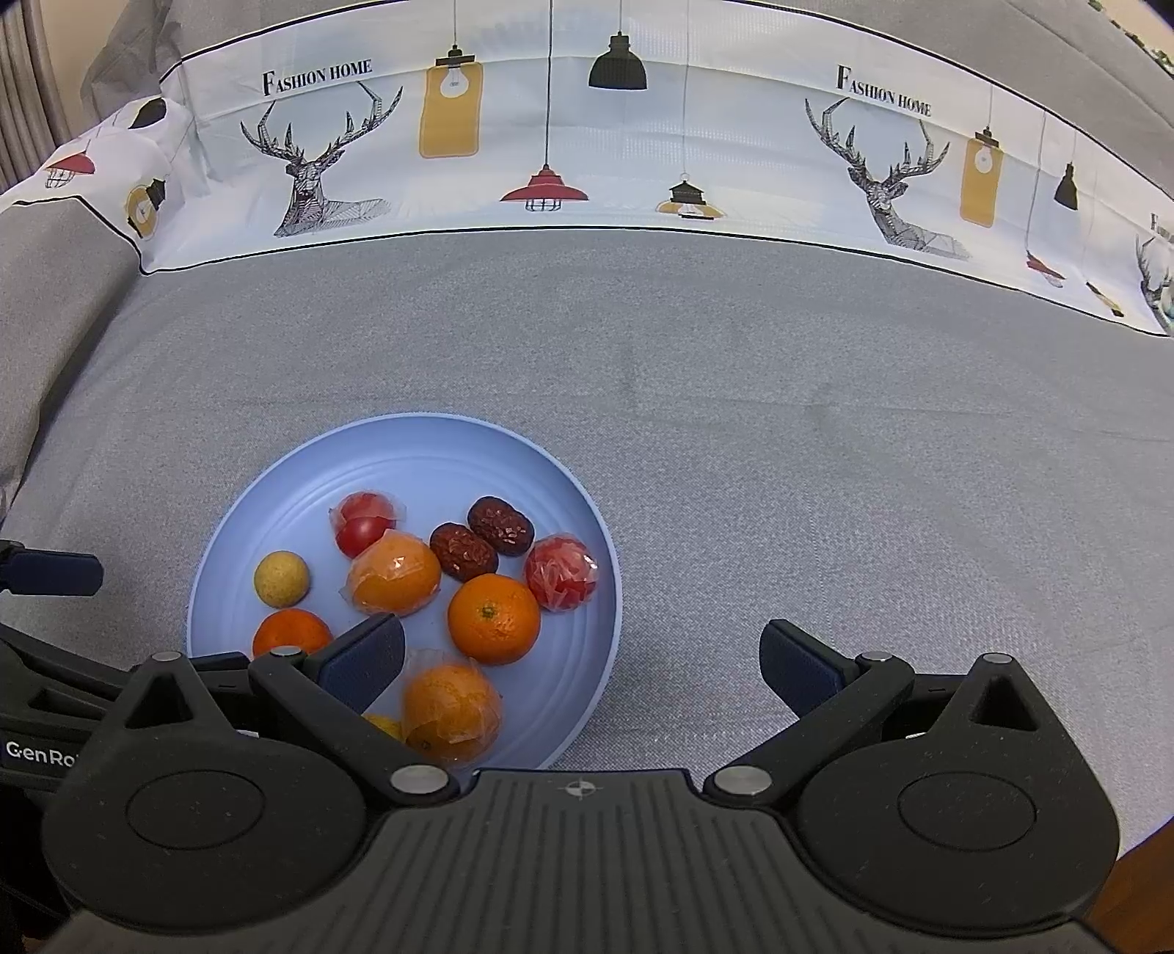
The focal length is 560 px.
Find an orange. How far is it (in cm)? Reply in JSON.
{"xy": [495, 617], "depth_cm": 20.6}
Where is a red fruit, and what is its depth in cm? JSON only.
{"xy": [560, 571], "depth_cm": 21.8}
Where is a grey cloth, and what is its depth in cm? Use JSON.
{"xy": [923, 465], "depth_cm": 28.9}
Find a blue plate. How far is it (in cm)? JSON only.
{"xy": [434, 461], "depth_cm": 27.4}
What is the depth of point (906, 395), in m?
0.324
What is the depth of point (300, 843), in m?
0.042
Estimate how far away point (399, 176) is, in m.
0.472
